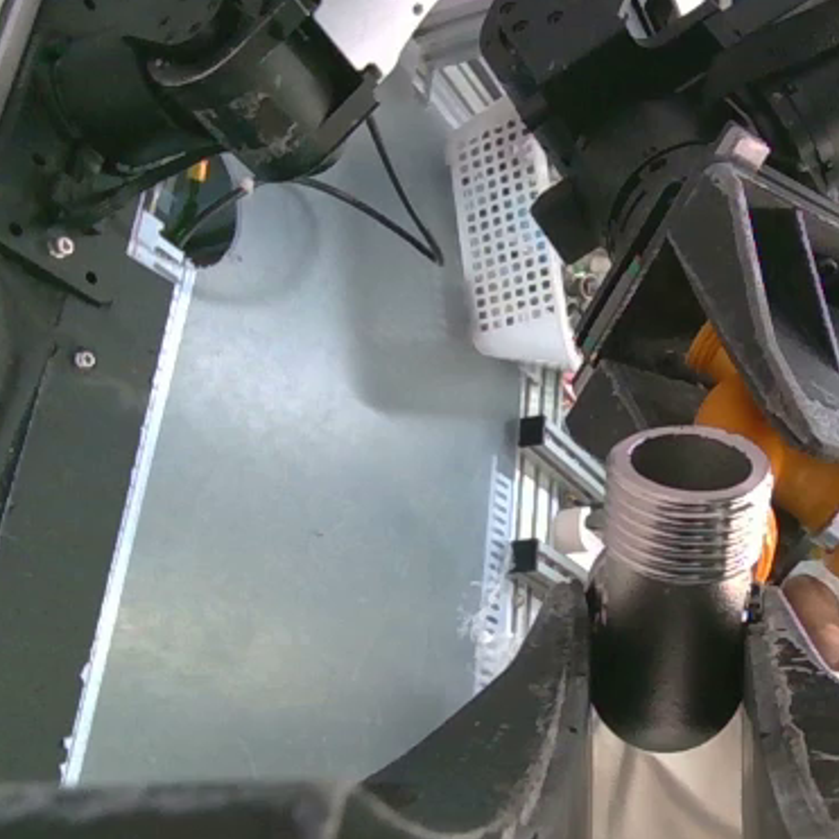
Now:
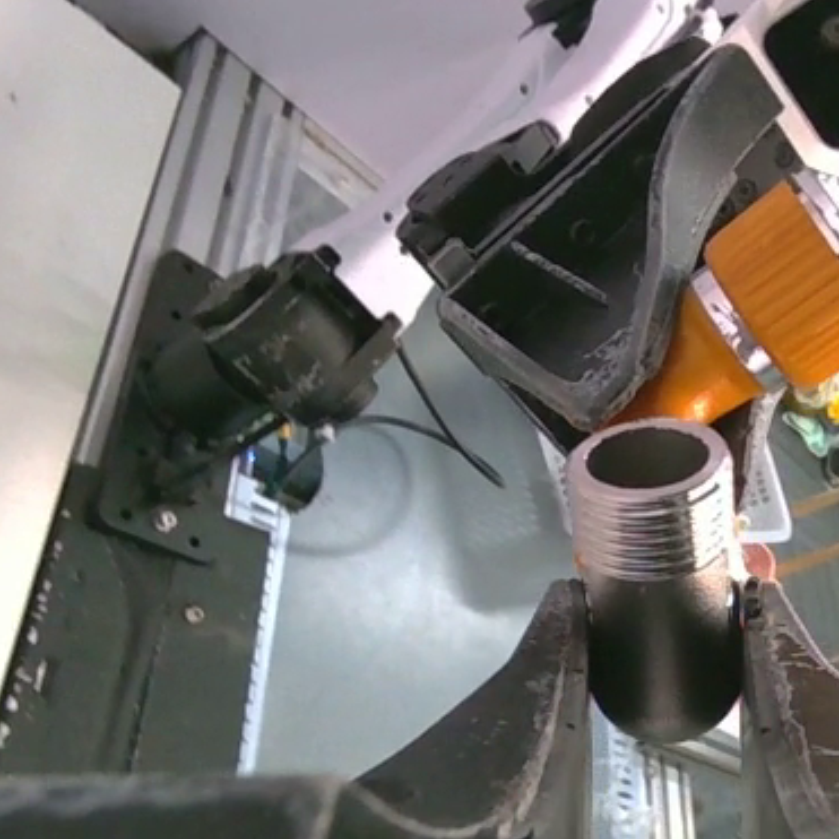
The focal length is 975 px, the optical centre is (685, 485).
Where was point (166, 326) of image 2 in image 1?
[77, 15]
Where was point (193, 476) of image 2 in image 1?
[98, 202]
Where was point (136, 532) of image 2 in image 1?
[25, 253]
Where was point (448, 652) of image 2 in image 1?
[345, 447]
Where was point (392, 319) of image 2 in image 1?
[372, 72]
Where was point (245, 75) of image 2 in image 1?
out of view
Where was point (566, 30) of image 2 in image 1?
out of view
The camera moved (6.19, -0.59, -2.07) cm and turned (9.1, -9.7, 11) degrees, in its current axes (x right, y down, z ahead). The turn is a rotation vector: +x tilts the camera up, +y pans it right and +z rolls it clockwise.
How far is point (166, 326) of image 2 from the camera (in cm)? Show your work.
In image 1: (77, 15)
Lens distortion: too large to triangulate
Depth by eye ≈ 58.2 cm
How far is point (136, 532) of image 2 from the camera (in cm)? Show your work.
In image 1: (25, 253)
Lens distortion: too large to triangulate
Depth by eye ≈ 51.7 cm
